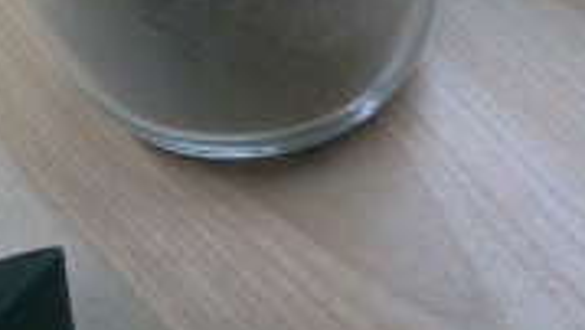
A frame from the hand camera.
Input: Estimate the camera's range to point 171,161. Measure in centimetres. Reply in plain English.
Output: The camera is separated from point 171,161 by 15.5 cm.
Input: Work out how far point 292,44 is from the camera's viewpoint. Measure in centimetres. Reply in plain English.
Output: From the viewpoint of this photo, point 292,44 is 12.3 cm away.
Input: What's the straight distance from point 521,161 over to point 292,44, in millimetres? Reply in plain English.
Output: The distance from point 521,161 to point 292,44 is 58 mm.
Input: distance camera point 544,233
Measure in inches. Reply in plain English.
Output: The z-distance from the camera to point 544,233 is 5.5 in.
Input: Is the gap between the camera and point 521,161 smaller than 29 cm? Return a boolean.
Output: True
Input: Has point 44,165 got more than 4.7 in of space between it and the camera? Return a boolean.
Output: True
